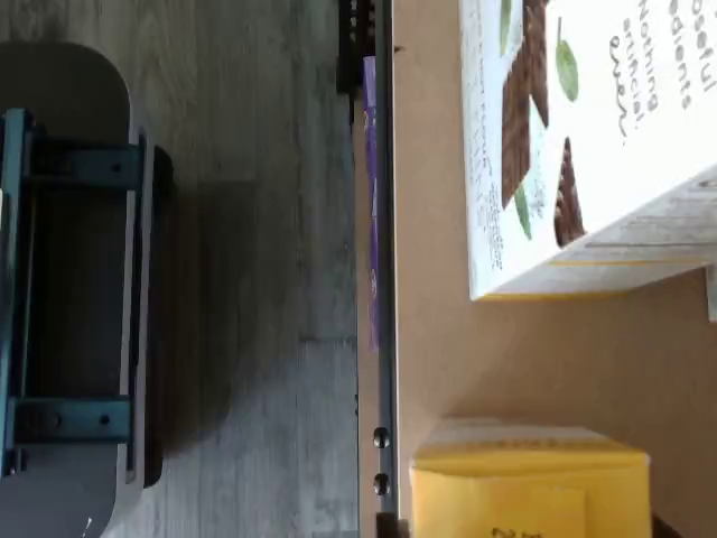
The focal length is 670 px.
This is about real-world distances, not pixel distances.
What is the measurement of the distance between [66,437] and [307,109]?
0.61 m

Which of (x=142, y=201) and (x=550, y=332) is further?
(x=142, y=201)

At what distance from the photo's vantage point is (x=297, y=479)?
947mm

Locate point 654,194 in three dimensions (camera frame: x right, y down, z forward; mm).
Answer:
(46, -14, 109)

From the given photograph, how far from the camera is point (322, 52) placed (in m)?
1.04

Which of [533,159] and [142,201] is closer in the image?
[533,159]

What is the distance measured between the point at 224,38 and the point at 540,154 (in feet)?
3.20

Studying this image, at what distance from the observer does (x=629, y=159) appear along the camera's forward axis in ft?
0.38

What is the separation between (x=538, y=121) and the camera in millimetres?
163

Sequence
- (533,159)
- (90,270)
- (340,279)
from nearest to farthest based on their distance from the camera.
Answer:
(533,159)
(90,270)
(340,279)

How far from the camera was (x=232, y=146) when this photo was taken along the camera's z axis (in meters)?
1.02

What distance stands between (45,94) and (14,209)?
0.15 meters

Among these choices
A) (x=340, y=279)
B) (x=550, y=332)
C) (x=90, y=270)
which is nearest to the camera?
(x=550, y=332)

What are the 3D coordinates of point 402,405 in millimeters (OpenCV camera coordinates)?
(13, 48, 260)

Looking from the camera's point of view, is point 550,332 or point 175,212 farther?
point 175,212

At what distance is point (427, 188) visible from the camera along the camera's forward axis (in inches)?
10.72

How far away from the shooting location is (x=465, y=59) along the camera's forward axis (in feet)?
0.86

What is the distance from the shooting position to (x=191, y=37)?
1039 millimetres

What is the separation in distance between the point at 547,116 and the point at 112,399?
0.55 metres

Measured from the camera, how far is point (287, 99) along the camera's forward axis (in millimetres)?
1030

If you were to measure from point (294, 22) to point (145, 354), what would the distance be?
0.59m

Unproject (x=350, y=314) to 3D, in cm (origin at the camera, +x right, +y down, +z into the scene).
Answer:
(-2.6, 4.8, 98.4)

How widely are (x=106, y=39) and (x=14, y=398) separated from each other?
66.0cm
